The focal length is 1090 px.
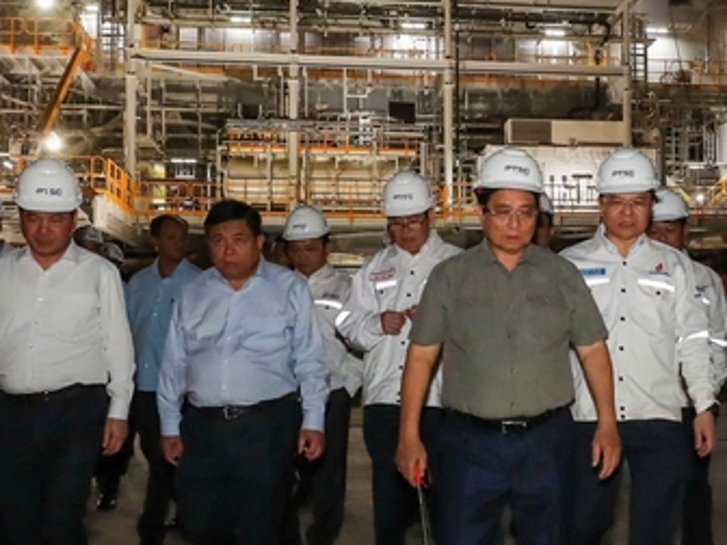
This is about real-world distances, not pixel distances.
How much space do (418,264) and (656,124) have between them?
3078cm

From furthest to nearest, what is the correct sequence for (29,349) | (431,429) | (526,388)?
(431,429), (29,349), (526,388)

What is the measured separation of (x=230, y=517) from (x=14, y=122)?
34844mm

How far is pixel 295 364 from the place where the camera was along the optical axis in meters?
5.14

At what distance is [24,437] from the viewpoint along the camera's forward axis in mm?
4679

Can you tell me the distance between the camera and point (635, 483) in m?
4.44

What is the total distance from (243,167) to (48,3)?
9.76 m

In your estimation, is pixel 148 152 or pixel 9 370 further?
pixel 148 152

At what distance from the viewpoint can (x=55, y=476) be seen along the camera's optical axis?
4694 mm

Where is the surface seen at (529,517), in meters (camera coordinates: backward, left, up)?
(-3.99, -0.62, -0.91)

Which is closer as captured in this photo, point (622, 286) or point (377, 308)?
point (622, 286)

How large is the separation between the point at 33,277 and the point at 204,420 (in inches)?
38.2

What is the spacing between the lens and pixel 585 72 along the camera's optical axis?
98.5 feet

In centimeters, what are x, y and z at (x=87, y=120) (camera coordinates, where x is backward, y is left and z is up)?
(-3771, 922, 517)

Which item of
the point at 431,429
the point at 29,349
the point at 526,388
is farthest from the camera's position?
the point at 431,429

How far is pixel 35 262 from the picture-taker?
4930 mm

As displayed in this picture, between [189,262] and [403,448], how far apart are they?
4.35m

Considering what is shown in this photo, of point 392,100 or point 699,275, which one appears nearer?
point 699,275

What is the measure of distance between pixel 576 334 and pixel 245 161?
29.8m

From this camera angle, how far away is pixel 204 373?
5019 mm

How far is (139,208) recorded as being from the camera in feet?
92.9

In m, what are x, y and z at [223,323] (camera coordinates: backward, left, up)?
(-5.04, 0.62, -0.23)

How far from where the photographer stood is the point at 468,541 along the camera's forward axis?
4.06m
